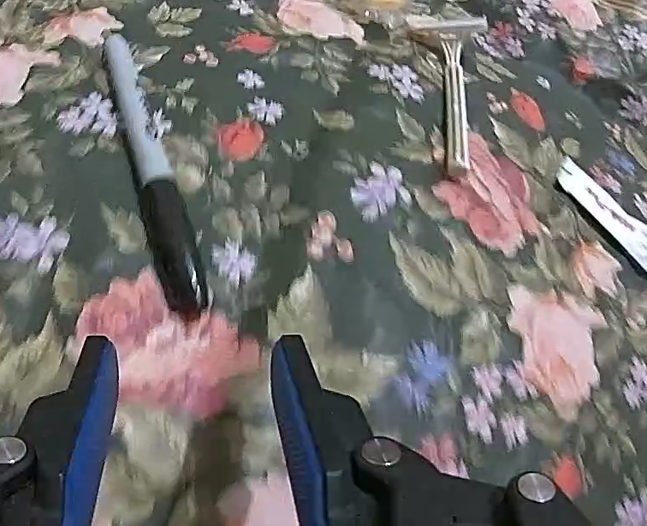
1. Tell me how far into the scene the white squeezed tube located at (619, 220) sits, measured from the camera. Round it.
roughly 0.25 metres
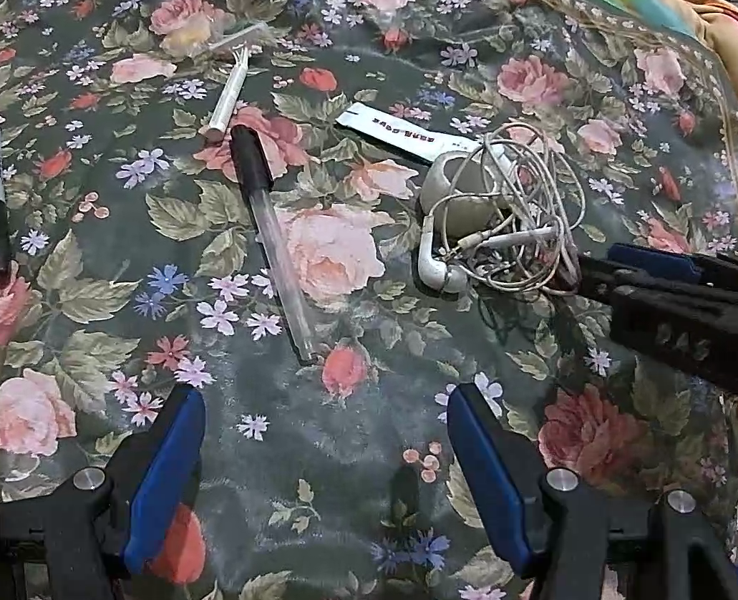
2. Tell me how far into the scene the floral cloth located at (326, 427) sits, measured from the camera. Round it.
roughly 0.15 metres
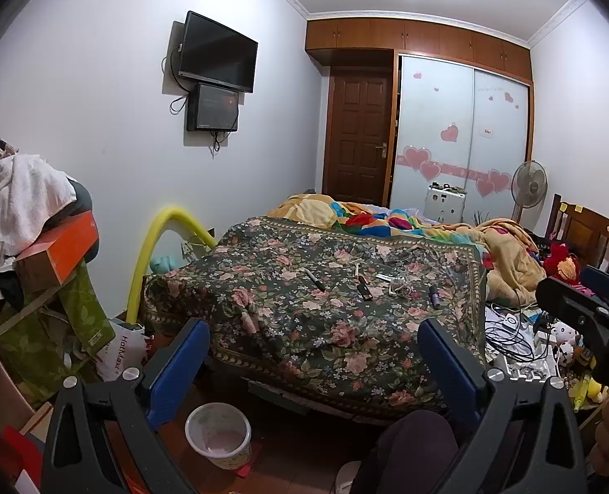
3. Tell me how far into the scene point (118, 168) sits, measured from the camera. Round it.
roughly 0.90 metres
